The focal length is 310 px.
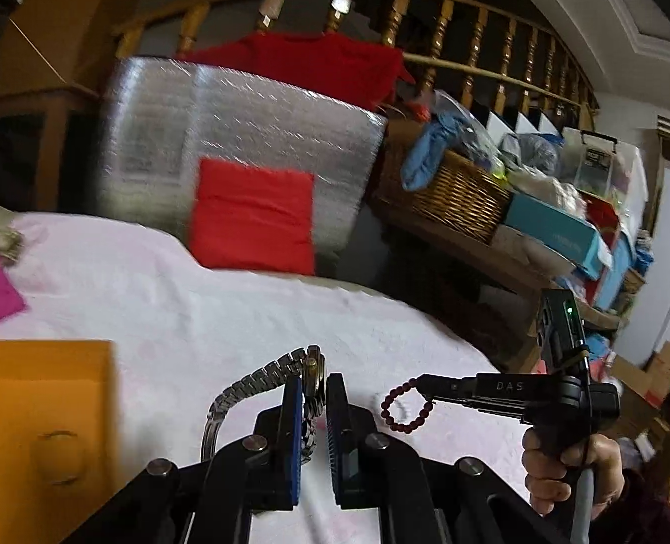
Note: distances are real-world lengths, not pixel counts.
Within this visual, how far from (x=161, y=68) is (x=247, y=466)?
3.667 feet

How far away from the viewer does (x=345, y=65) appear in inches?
37.84

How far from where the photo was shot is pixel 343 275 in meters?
1.30

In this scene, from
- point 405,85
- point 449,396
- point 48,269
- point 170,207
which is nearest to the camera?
point 449,396

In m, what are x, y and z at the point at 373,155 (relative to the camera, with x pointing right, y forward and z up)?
(0.153, 1.106, 0.445)

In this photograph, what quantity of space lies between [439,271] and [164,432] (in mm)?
1118

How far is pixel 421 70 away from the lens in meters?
1.17

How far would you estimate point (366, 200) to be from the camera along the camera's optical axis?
1.20 metres

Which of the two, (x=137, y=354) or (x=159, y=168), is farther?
(x=159, y=168)

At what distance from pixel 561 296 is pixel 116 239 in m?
0.75

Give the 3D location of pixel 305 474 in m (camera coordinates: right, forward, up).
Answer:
(-0.027, 0.263, -0.205)

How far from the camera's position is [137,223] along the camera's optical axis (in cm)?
91.6

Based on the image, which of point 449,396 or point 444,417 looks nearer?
point 449,396

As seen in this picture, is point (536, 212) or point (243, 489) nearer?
point (243, 489)

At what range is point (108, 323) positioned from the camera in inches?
15.05

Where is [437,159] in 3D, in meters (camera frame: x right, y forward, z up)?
(0.290, 0.789, 0.317)

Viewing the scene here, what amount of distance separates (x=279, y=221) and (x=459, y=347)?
0.64 metres

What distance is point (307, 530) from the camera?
201mm

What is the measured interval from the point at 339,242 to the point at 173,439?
1.04 m

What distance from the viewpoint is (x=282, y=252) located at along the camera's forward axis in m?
0.92

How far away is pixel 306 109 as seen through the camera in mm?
969

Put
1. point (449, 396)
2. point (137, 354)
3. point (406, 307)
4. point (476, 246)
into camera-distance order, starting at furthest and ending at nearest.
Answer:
point (406, 307) → point (476, 246) → point (137, 354) → point (449, 396)

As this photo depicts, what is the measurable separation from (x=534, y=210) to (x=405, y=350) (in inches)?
22.95
